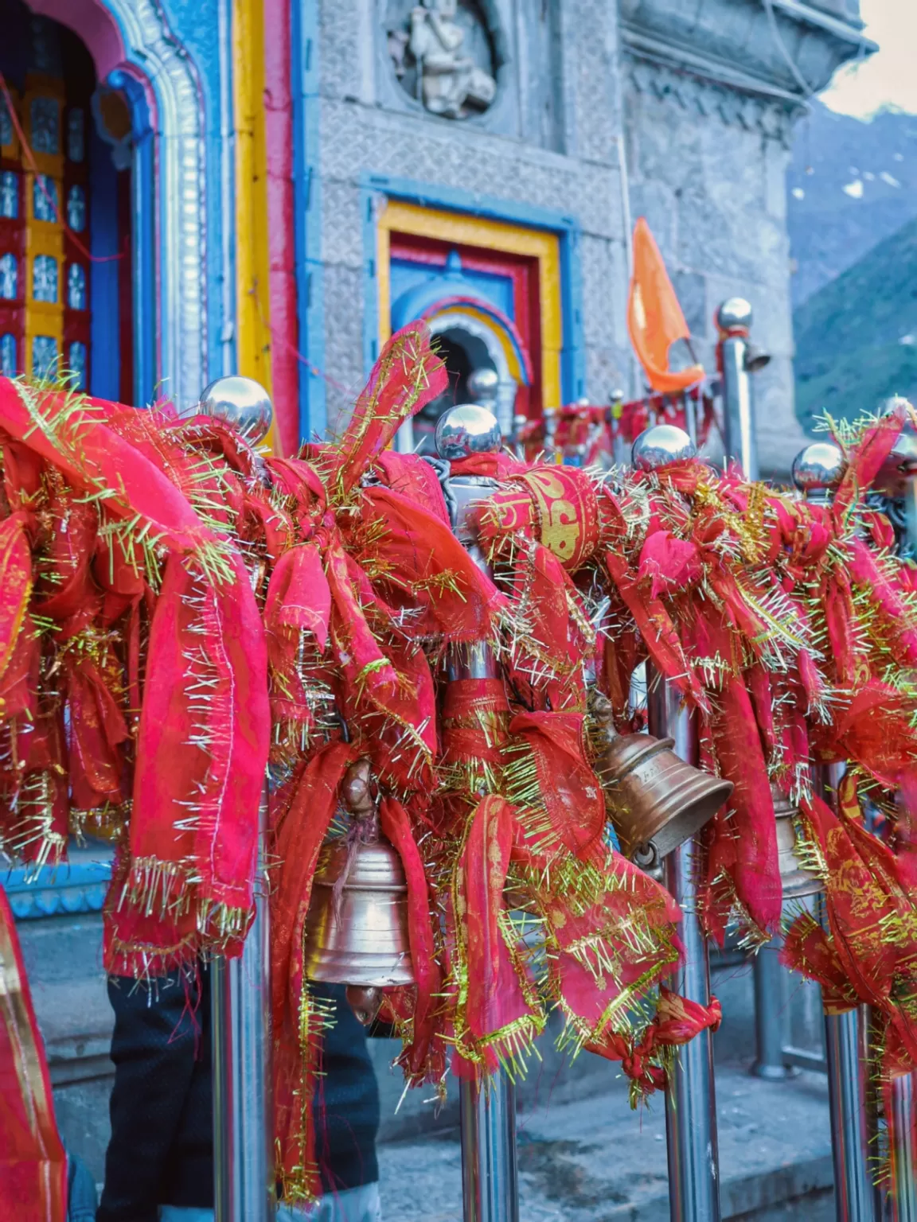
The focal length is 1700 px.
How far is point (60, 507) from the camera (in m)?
1.326
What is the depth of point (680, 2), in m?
3.450
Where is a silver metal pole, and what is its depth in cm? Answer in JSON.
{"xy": [747, 462], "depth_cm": 229.5}
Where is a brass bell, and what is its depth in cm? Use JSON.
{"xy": [650, 790], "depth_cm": 142.4}
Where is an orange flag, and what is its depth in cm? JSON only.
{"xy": [657, 317], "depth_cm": 281.4}
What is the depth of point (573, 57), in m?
3.094
